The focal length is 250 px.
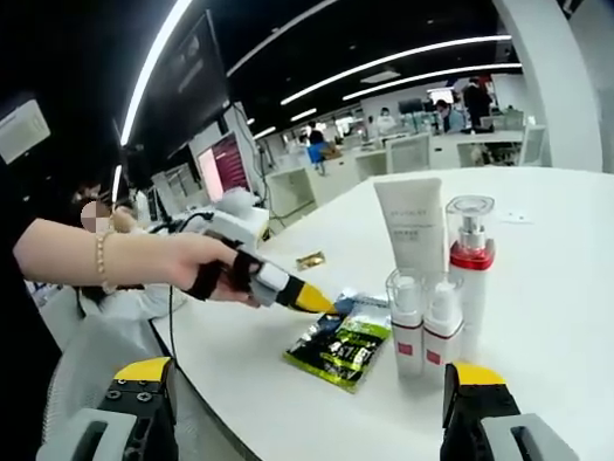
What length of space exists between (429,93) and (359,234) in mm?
5314

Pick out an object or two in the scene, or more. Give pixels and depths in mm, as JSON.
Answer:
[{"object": "red-collared pump bottle", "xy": [471, 265], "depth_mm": 158}, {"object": "white tube", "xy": [411, 229], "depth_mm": 196}]

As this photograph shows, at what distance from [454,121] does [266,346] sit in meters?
3.804

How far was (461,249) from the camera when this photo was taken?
167mm

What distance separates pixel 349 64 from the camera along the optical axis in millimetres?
4227

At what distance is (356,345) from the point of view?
271 mm

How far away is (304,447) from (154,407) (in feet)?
0.620

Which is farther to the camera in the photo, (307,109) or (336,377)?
(307,109)

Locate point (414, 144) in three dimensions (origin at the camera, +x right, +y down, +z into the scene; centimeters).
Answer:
(86.2, -70.4, 177.1)

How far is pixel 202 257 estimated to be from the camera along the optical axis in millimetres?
264

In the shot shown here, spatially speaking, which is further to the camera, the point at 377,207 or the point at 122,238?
the point at 377,207

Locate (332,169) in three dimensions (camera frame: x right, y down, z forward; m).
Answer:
(0.319, -0.763, 2.984)

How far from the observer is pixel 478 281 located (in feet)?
0.513

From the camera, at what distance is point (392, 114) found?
4.899 m

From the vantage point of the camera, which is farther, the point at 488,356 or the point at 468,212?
the point at 488,356

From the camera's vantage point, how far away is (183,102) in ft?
2.388

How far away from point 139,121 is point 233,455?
176.97 inches

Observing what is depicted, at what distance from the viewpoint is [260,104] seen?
5.083 meters
